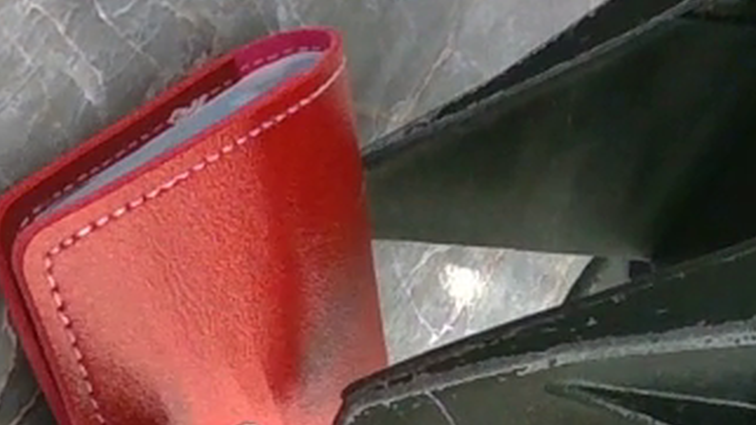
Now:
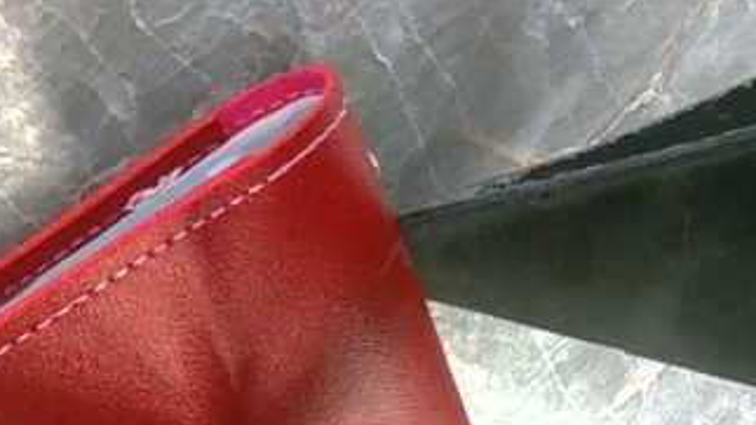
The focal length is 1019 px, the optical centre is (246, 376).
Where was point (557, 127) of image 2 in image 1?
[392, 85]
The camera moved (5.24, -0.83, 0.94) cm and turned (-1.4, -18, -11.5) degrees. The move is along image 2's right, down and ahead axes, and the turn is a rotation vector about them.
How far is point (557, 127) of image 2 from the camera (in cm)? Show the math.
Same point in image 1: (392, 85)
Lens distortion: small
Without the rotation = (392, 85) rotated by (1.4, 18, 11.5) degrees = (815, 97)
Shift in x = 815 - 557 = 258 px
Pixels from centre = 815 - 246 = 569 px
Depth = (focal length · move right - pixels from centre · move ahead) / shift = (1019 · 5.24 - 569 · 0.94) / 258 = (5339.56 - 534.86) / 258 = 4804.7 / 258 = 18.6 cm
